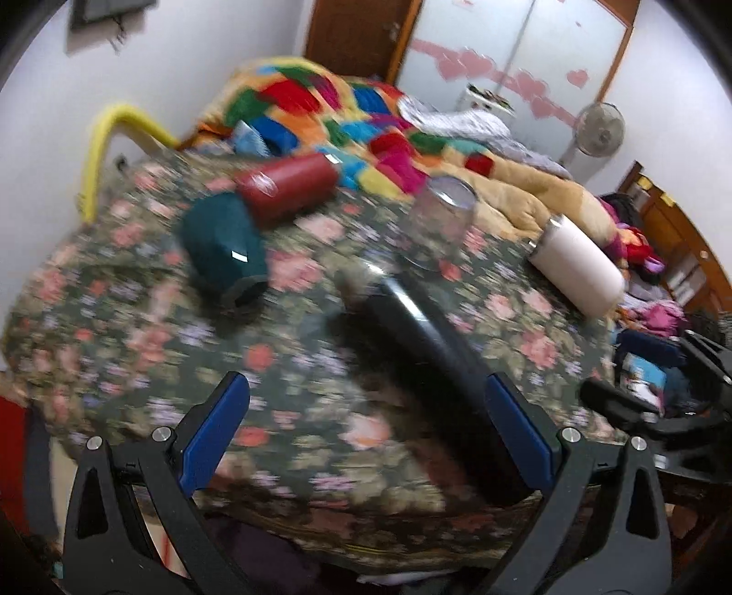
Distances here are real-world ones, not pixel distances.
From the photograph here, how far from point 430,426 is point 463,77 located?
216.7 cm

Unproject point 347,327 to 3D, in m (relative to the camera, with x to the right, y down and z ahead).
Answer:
(-0.016, 0.028, 0.235)

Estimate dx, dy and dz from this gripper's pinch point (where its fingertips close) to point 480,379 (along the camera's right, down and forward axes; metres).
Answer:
(0.079, 0.024, 0.048)

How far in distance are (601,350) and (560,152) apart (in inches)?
85.59

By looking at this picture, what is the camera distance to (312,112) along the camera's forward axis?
0.578m

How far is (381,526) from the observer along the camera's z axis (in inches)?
9.49

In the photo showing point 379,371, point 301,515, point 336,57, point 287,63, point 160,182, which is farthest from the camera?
point 336,57

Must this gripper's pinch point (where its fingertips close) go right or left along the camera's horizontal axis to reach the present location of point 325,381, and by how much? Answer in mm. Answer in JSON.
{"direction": "left", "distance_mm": 31}

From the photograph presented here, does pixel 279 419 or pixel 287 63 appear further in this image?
pixel 287 63

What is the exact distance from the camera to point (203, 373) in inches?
7.30

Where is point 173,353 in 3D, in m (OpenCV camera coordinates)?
(-0.158, 0.048, 0.186)

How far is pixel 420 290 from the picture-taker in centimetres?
20.5

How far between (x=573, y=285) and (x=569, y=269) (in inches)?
0.90

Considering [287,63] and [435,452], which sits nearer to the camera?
[435,452]

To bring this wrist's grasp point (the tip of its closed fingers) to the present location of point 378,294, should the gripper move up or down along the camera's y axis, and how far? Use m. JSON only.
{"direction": "up", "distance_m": 0.035}

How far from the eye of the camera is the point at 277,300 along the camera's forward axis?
9.29 inches

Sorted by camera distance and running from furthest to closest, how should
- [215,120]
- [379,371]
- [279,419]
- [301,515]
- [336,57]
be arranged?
[336,57] > [215,120] > [301,515] > [379,371] > [279,419]

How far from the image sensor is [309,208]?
31.4 centimetres

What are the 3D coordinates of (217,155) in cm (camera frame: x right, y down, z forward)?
(-32.4, -30.4, 49.7)

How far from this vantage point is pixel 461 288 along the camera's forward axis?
0.942 ft

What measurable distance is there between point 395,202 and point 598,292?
29.2 cm

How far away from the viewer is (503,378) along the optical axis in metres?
0.100

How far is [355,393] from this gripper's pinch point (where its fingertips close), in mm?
84

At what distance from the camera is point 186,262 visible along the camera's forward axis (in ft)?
0.865

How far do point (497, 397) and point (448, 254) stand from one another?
20.5 centimetres

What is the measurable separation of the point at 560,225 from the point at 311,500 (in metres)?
0.381
